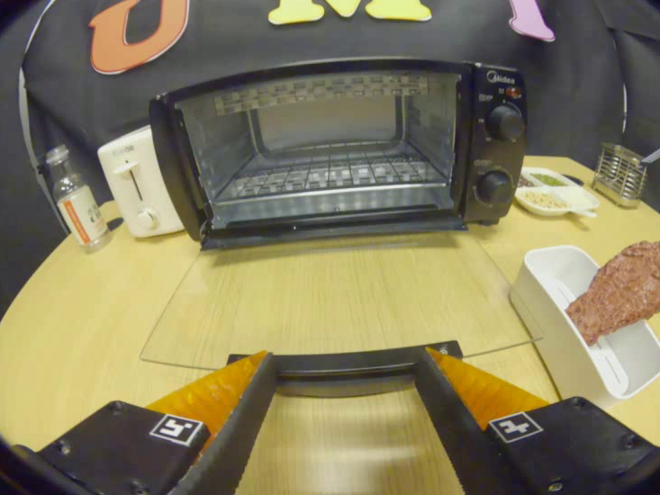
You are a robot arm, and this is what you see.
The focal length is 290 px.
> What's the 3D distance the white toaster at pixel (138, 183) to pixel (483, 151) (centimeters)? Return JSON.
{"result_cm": 38.6}
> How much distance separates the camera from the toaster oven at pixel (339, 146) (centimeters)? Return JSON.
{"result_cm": 41.6}
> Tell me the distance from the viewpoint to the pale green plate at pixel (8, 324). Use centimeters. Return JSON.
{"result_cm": null}
